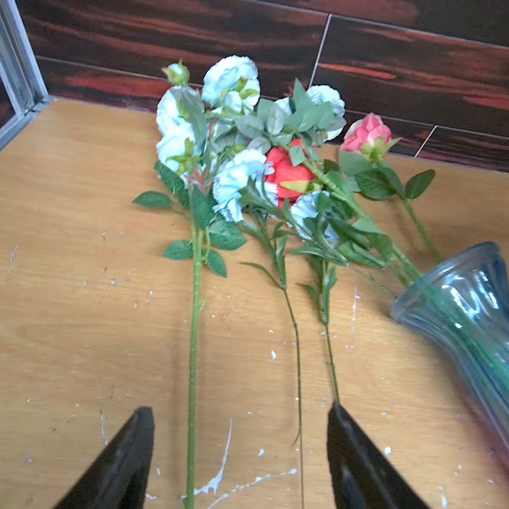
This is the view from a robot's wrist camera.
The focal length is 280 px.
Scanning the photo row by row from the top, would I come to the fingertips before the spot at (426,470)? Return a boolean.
True.
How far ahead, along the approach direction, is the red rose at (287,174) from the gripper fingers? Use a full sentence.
Along where the gripper points, the separation between its tips and the red rose at (287,174) is 251 millimeters.
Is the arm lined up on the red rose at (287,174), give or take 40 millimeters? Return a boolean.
False
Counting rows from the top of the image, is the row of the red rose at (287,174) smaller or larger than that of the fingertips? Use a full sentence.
The row number is smaller for the red rose at (287,174).
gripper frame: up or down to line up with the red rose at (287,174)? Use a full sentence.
For pointing at the red rose at (287,174), the required vertical shift in the tool frame is up.
